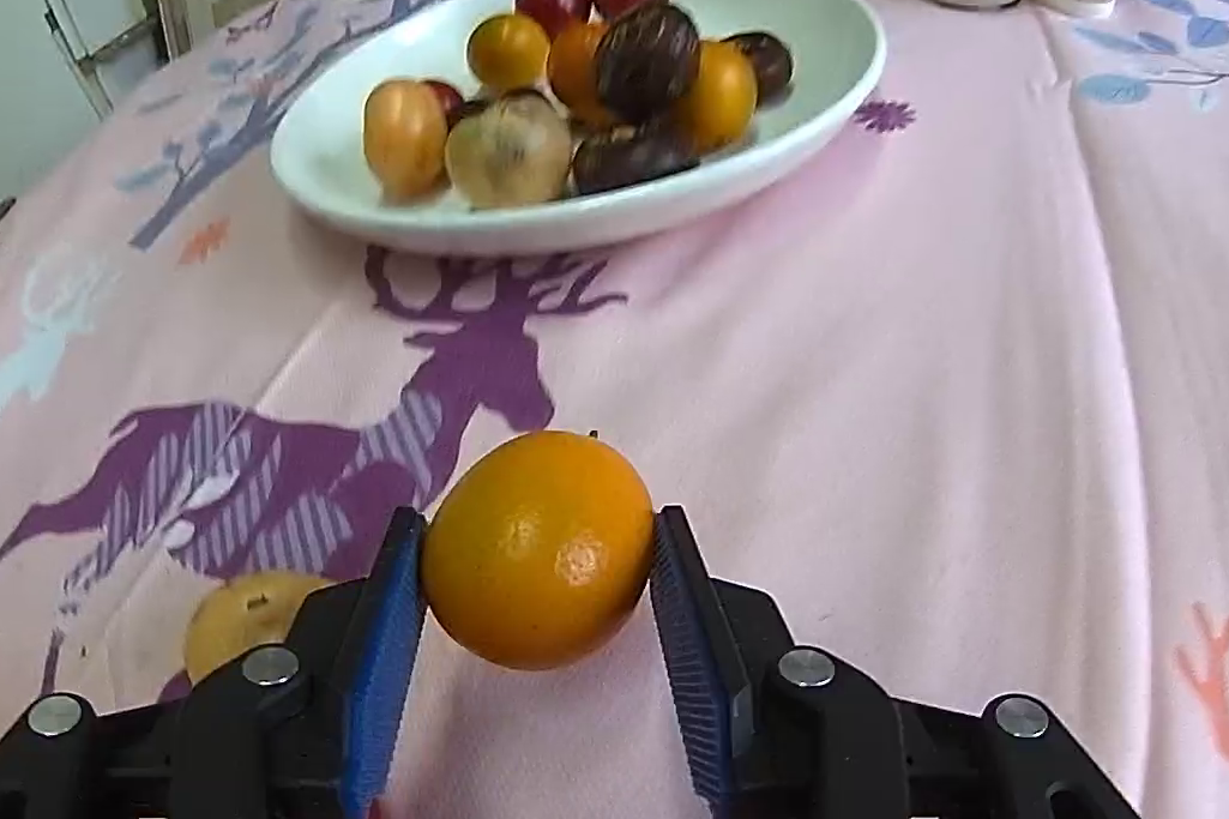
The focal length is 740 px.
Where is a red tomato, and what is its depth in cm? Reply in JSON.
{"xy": [553, 2], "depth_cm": 34.6}
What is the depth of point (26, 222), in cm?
40.4
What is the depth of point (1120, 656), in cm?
10.5
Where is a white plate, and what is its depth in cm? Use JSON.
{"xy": [833, 35], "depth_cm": 27.5}
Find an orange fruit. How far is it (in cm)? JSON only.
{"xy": [534, 565], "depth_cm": 10.6}
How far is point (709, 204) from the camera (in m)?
0.211
